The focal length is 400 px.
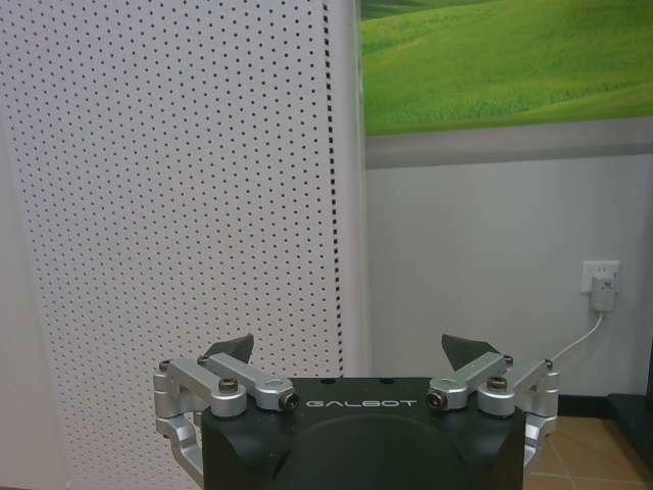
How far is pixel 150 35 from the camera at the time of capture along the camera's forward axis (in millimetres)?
547

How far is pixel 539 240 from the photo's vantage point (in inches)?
40.21

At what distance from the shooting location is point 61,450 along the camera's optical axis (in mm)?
779

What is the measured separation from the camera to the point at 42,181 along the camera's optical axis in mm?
620

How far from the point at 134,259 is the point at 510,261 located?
88.6 centimetres

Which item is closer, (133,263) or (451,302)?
(133,263)

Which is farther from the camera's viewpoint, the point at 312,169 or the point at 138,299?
the point at 138,299

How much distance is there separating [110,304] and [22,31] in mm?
422

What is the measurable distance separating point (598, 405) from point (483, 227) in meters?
0.578

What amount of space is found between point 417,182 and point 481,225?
0.198 meters

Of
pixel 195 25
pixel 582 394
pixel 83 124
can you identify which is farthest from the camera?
pixel 582 394

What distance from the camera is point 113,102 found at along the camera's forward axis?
57.5cm

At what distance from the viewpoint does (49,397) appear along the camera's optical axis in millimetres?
758

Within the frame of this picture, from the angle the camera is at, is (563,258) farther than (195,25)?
Yes

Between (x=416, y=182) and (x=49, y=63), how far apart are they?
797mm

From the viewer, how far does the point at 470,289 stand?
42.50 inches

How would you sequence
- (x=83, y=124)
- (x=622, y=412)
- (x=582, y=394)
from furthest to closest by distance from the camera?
(x=582, y=394), (x=622, y=412), (x=83, y=124)

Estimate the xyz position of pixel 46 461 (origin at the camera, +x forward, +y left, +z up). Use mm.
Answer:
(794, 562, -419)

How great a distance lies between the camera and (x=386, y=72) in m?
1.004

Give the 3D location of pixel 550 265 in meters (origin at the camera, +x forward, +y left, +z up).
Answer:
(1.029, -0.572, -0.037)

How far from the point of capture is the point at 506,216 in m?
1.024

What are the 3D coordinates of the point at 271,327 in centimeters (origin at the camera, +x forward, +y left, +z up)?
(60.5, 8.5, -11.4)

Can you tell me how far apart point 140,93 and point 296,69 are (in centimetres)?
22.9
